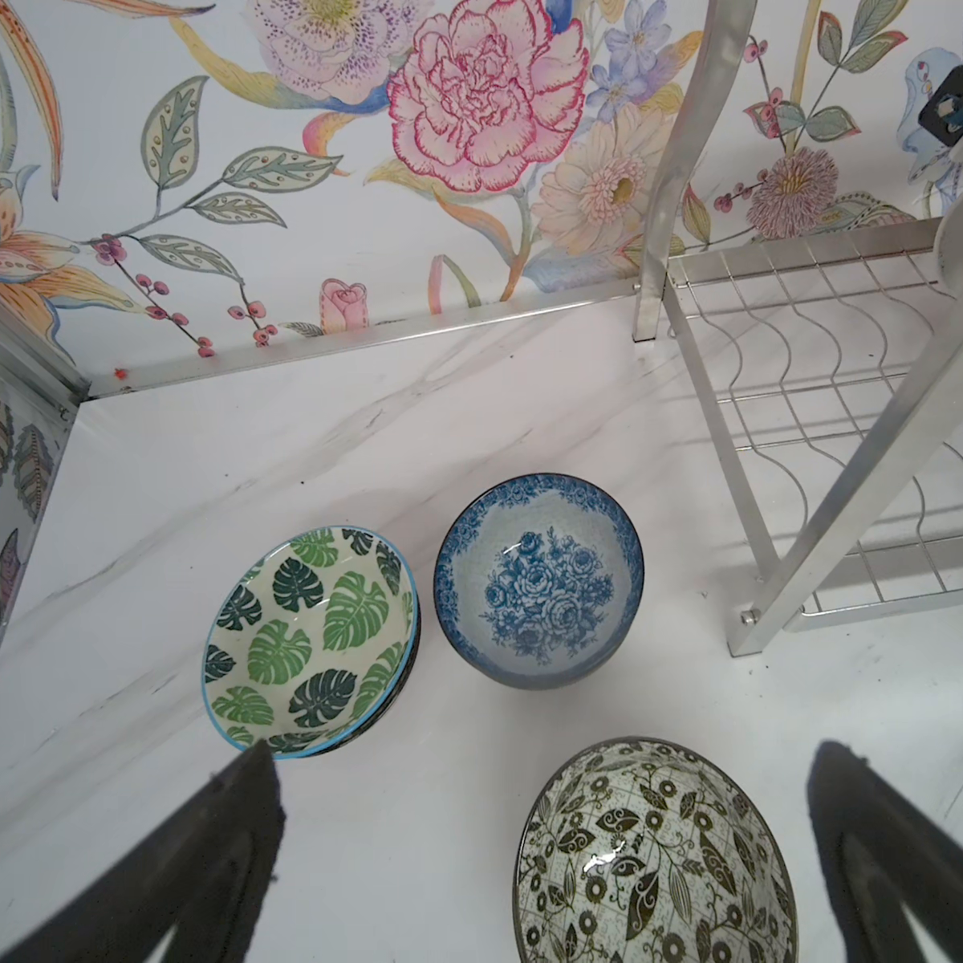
Query: Is the leaf-patterned bowl at <652, 874> neither left of the centre nor in the exact middle of the photo? Format: JSON
Result: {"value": "yes"}
Query: If the gripper is at the image centre, which way, right or left, must it move in the image to get away from the leaf-patterned bowl at <652, 874>? Format: JSON
Result: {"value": "left"}
